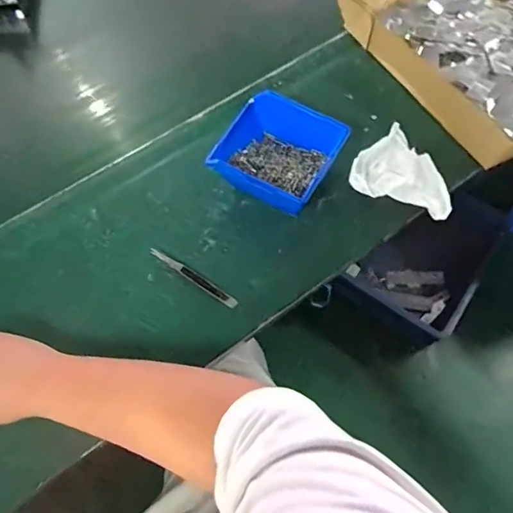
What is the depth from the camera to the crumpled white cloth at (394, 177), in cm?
58.5
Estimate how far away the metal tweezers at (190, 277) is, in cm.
53.2
